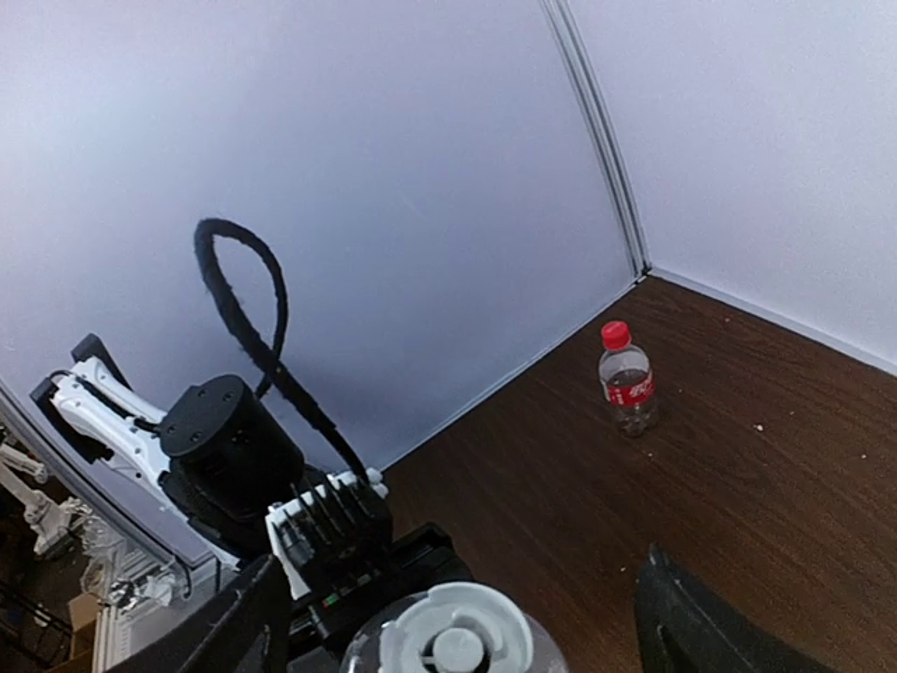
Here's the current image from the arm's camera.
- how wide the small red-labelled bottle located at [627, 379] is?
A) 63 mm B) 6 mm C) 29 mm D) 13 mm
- A) 63 mm
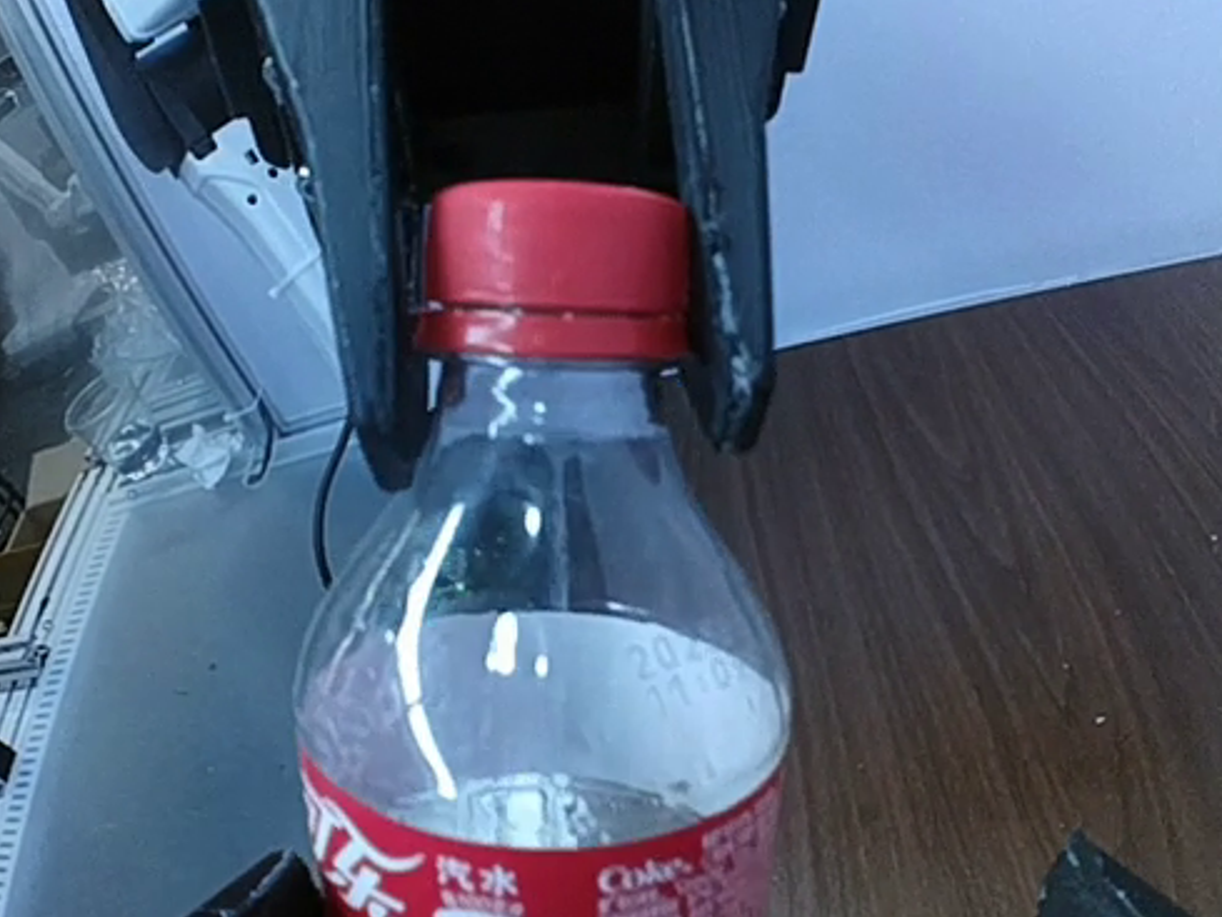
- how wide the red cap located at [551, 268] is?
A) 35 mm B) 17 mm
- B) 17 mm
